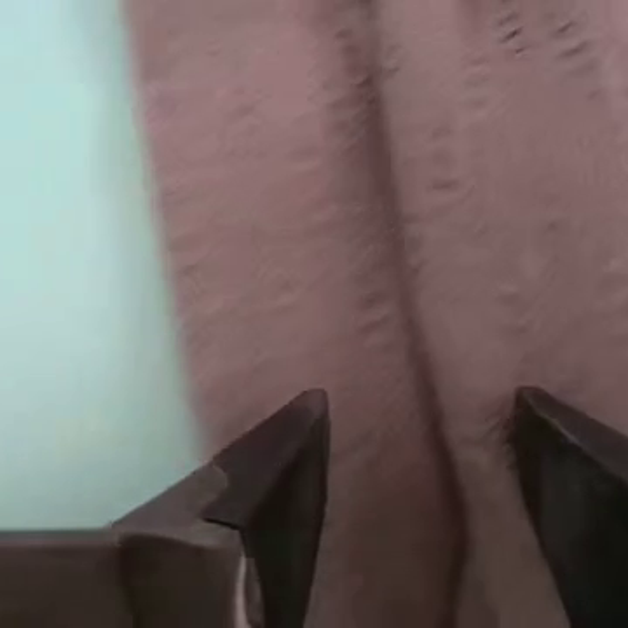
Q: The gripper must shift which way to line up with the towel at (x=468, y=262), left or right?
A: Going by the photo, right.
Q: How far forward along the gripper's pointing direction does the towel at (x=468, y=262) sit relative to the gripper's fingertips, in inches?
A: I'd say 0.7 in.
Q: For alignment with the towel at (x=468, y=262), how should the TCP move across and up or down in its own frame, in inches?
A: The gripper should go 0.4 in to the right and 1.0 in up.
